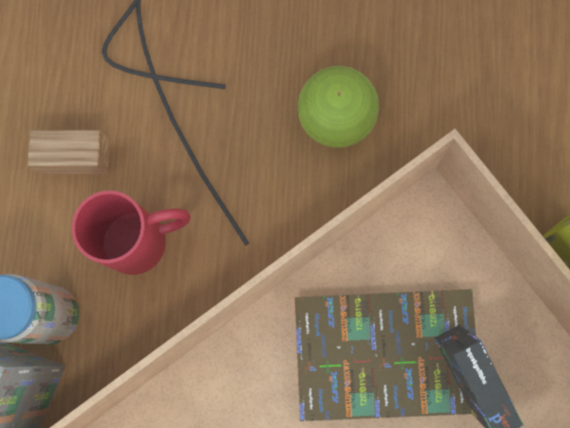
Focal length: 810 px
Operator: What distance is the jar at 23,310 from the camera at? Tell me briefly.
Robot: The jar at 23,310 sits 27.7 inches from the camera.
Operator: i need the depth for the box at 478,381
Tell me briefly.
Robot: The camera is separated from the box at 478,381 by 27.8 inches.
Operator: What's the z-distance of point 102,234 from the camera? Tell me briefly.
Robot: The camera sees point 102,234 at a depth of 33.1 inches.
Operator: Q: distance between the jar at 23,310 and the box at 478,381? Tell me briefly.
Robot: Straight-line distance, the jar at 23,310 to the box at 478,381: 15.8 inches.
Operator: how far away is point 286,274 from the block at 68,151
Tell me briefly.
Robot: The distance separating the block at 68,151 and point 286,274 is roughly 10.1 inches.
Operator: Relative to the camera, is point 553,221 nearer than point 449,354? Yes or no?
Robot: no
